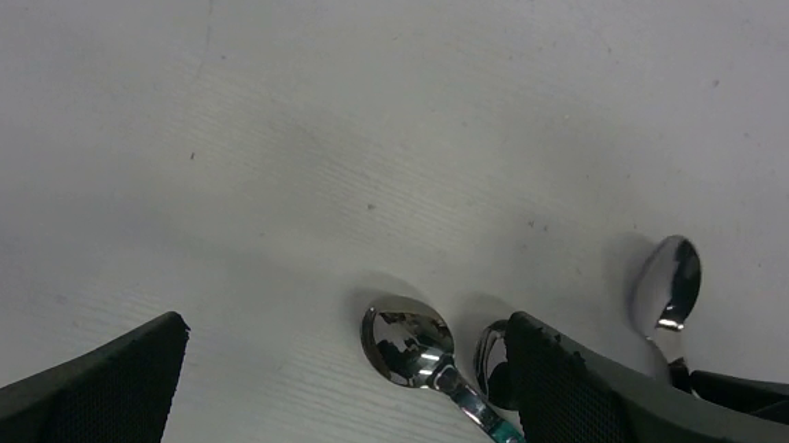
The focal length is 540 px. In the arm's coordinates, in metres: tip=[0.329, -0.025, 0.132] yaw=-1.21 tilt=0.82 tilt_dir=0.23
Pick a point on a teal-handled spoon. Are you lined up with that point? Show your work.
Teal-handled spoon: pixel (404, 342)
Where the gripper would land if lowered vertically: (313, 303)
Error right in the image: about 0.040 m
Error up in the image: about -0.015 m
Image right, in the arm's axes = (cos(yaw), sin(yaw)) = (cos(-1.21), sin(-1.21)) = (0.353, -0.936)
Image up, in the arm's axes = (-sin(yaw), cos(yaw)) = (0.936, 0.353)
Move = error right * image right + error up * image up = 0.040 * (0.353, -0.936) + (-0.015) * (0.936, 0.353) = (0.000, -0.043) m
Target = tip + move = (0.329, -0.025) + (0.000, -0.043) = (0.329, -0.068) m
Length of the move = sqrt(0.000^2 + (-0.043)^2) = 0.043 m
Lined up (within 0.02 m)? 0.043 >= 0.02, so no
